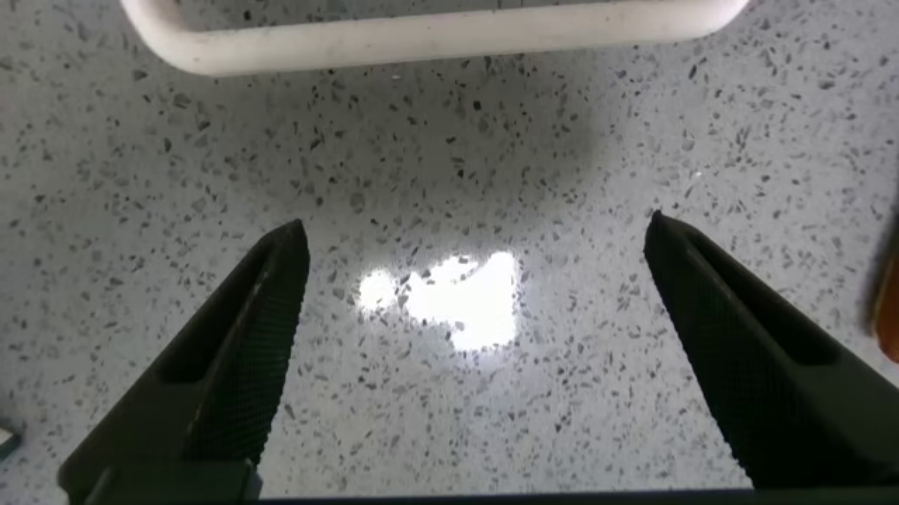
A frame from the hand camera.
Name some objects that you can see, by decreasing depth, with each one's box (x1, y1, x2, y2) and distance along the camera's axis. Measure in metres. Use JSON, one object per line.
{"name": "orange object", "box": [874, 241, 899, 362], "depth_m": 0.180}
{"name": "white plastic object", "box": [121, 0, 749, 76], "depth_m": 0.101}

